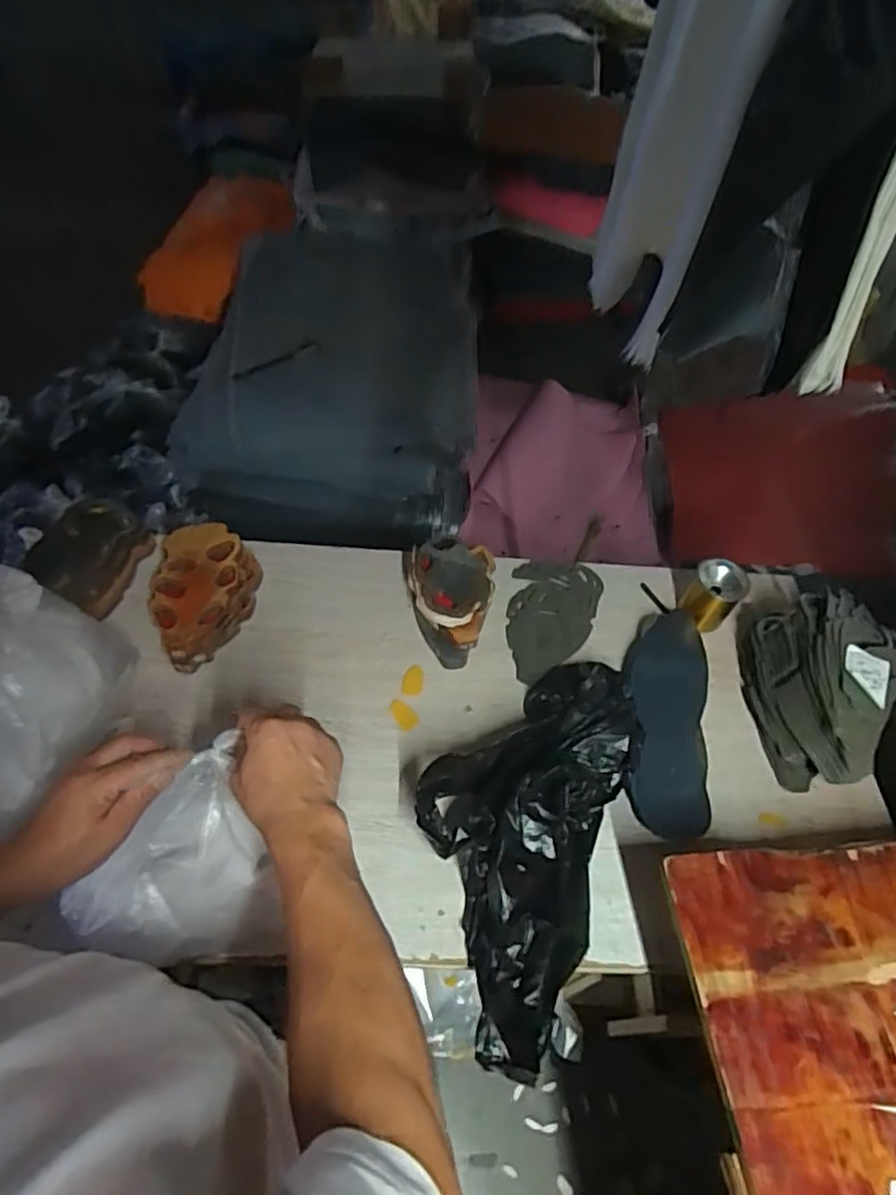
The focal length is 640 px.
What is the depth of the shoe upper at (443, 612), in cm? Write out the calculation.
Edge pixels: (448, 539), (448, 669)
True size ≈ 19.2 cm
Size in pixels = 669 - 539 = 130 px
Distance from the camera = focal length · true size / size in pixels = 640 · 19.2 / 130 = 94.5 cm
